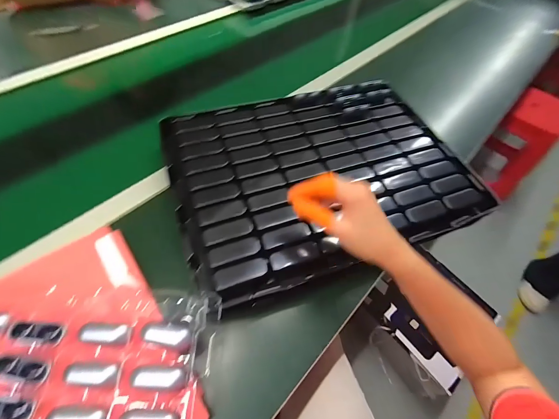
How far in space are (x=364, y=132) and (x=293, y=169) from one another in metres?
0.159

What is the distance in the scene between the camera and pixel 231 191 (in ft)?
1.309

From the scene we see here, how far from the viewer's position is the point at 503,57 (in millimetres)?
2076

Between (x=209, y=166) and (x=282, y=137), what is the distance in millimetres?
136

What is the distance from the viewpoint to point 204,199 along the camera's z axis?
1.279 ft

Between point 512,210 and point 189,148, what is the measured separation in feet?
4.683

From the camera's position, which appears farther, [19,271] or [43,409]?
[19,271]

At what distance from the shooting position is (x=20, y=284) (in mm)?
328

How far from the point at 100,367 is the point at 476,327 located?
40.8 centimetres

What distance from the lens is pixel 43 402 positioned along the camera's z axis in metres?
0.265

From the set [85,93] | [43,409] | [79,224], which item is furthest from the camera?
[85,93]

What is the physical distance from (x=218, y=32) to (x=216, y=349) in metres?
0.858

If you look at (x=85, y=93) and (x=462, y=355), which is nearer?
(x=462, y=355)

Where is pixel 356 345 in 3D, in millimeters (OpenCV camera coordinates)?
(290, 517, 1030)

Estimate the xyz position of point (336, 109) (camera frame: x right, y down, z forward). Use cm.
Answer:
(10.6, -18.7, 50.9)

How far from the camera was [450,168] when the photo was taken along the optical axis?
0.457 meters

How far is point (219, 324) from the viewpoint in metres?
0.358

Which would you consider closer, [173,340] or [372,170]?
[173,340]

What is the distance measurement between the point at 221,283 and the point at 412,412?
39.63 inches

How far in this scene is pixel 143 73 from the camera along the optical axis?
76.2 centimetres

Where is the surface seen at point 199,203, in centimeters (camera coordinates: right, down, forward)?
(-11.4, -0.9, 38.6)

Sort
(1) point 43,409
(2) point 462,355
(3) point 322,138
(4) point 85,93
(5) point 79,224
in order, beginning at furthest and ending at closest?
(4) point 85,93 > (3) point 322,138 > (5) point 79,224 > (2) point 462,355 > (1) point 43,409

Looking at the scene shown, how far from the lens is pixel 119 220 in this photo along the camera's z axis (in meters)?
0.402
